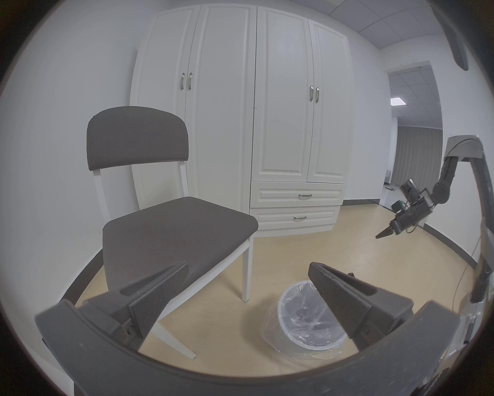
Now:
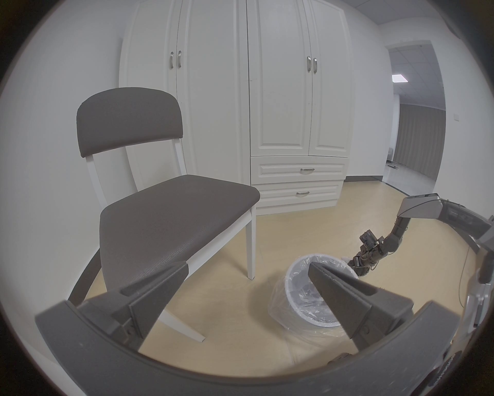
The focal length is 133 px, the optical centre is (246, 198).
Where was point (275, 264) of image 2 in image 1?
[270, 287]
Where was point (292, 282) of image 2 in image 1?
[285, 308]
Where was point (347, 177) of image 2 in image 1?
[345, 201]
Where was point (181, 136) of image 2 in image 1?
[186, 159]
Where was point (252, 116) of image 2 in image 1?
[255, 142]
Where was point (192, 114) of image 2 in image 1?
[198, 137]
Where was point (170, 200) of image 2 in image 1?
[173, 224]
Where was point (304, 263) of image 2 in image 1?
[297, 289]
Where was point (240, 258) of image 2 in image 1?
[235, 280]
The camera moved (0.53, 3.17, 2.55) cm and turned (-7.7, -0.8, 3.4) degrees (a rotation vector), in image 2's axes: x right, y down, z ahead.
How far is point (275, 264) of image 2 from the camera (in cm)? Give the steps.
Same point in image 1: (270, 287)
Lens distortion: too large to triangulate
Depth ≈ 62.6 cm
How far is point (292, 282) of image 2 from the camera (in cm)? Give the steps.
Same point in image 1: (285, 308)
Lens distortion: too large to triangulate
Depth ≈ 32.3 cm
